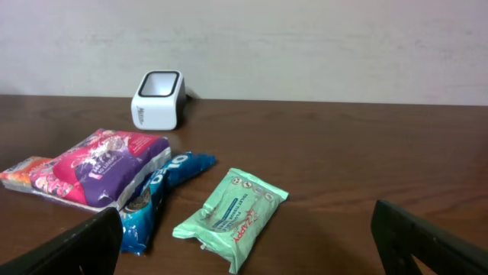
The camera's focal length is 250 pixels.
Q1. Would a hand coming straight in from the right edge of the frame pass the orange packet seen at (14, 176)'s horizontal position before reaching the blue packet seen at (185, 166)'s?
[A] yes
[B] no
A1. B

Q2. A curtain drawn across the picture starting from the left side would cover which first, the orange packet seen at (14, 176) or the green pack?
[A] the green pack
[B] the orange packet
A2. B

